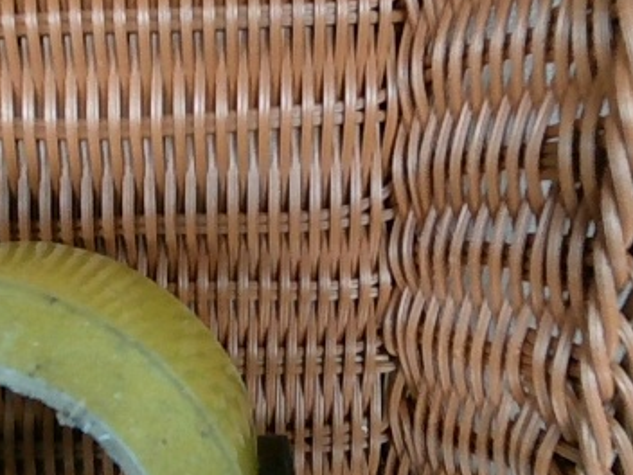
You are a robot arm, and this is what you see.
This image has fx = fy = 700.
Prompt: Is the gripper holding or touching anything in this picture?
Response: No clear grip can be seen, as only a small dark piece shows at the bottom edge next to the yellow ring.

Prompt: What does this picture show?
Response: It shows a close view of brown woven wicker with part of a yellow, ring-shaped roll, probably tape, in the lower left corner.

Prompt: camera to the tape at (44, 328) distance pls
Use inches.
Response: 4.3

Prompt: Say how far point (114, 303) is from point (488, 58). Use inches.
Response: 3.5

Prompt: From the tape at (44, 328), how far is point (187, 215) (inches)?
Response: 2.6

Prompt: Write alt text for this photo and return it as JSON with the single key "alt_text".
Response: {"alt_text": "Part of a yellow roll that looks like tape in front of a brown wicker weave"}

Prompt: How far back from the lens is point (236, 6) (inches)?
Response: 6.4

